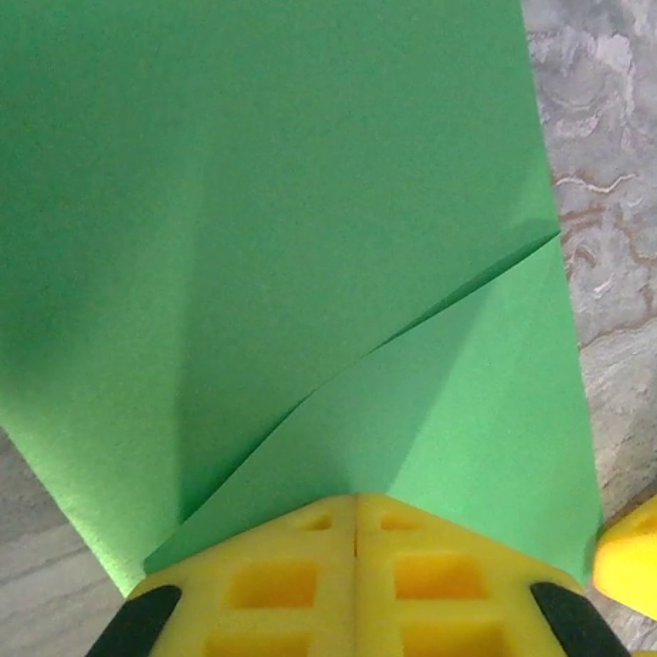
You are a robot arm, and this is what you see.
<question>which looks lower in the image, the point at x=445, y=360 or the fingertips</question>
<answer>In the image, the fingertips appear lower than the point at x=445, y=360.</answer>
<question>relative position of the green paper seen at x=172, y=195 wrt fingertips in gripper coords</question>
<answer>It's 2.2 cm to the left, 5.6 cm up and 0.3 cm back.</answer>
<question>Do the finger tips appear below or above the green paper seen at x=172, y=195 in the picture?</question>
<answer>In the picture, the finger tips are below the green paper seen at x=172, y=195.</answer>
